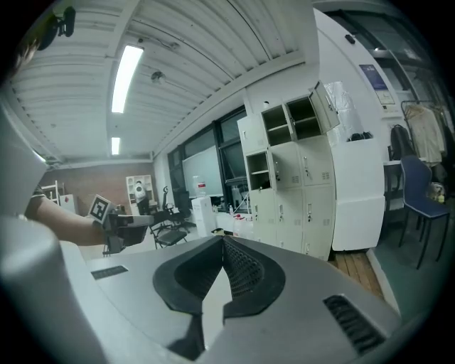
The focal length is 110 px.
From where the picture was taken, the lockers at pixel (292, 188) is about 97.5 centimeters away.
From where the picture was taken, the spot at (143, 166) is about 389.0 centimeters away.
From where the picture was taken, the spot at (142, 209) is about 295.1 centimeters away.
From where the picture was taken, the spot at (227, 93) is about 169.6 centimeters away.
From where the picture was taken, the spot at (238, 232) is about 167.5 centimeters away.
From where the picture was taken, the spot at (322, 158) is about 77.1 centimeters away.
